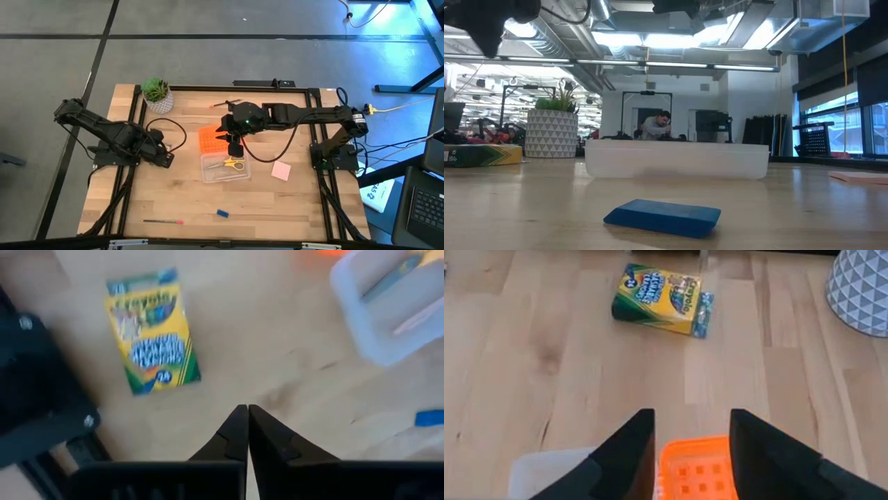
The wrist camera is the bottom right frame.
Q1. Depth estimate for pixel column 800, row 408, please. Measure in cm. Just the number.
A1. 42

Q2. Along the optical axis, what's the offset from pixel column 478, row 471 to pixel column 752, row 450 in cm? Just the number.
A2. -27

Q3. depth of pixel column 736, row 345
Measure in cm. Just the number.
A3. 45

